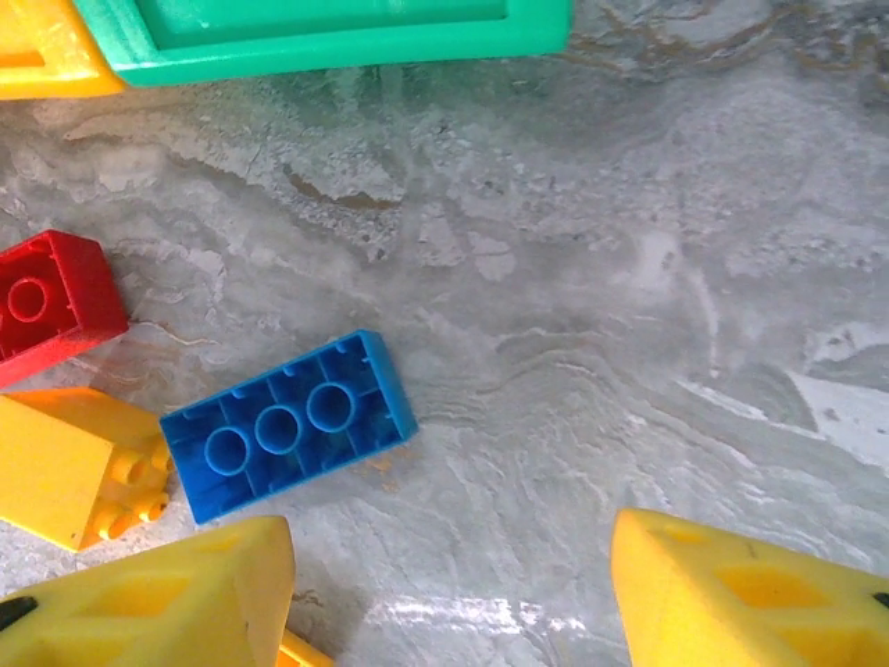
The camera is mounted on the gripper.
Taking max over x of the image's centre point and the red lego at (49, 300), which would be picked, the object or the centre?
the centre
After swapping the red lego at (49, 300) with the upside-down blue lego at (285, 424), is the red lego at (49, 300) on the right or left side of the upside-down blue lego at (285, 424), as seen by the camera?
right
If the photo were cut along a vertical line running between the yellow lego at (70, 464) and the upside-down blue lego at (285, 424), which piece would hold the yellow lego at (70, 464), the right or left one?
left
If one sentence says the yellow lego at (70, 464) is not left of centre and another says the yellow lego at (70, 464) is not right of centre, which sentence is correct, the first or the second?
the second
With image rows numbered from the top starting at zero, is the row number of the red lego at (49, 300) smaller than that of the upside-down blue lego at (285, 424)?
yes
